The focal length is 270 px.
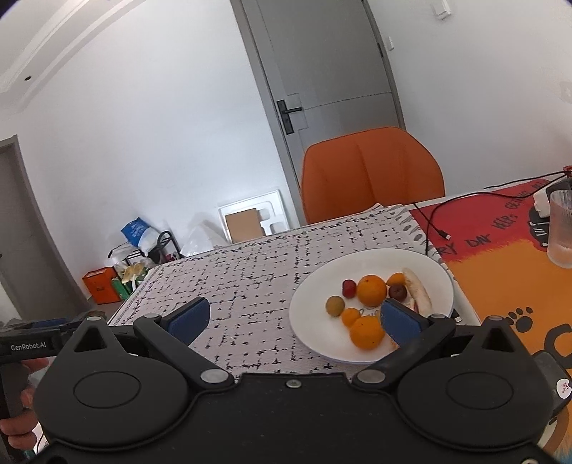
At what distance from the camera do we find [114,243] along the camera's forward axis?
2.061 metres

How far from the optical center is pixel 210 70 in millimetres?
1488

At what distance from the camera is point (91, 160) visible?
68.25 inches

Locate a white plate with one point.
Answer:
(315, 314)

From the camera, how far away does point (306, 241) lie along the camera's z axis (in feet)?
1.823

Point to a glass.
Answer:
(561, 228)

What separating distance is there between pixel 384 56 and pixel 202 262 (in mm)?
1684

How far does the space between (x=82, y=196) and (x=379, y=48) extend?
2697mm

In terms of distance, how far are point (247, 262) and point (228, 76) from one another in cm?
151.7

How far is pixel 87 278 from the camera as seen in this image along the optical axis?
80.51 inches

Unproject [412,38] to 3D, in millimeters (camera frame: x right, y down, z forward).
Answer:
(606, -1017, 977)

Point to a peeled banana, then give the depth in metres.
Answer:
(417,289), 0.277 metres

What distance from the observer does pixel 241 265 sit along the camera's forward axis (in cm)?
54.8

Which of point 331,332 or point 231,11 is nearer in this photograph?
point 331,332

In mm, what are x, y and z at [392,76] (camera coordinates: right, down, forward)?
(656, -1062, 1451)

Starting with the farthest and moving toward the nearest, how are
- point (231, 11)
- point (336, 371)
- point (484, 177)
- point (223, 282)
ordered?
point (231, 11) > point (484, 177) > point (223, 282) > point (336, 371)

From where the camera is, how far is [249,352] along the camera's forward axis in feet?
1.072

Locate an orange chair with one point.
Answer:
[372,171]

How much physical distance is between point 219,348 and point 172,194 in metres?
1.802

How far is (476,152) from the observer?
34.51 inches

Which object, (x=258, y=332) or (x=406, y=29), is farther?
(x=406, y=29)
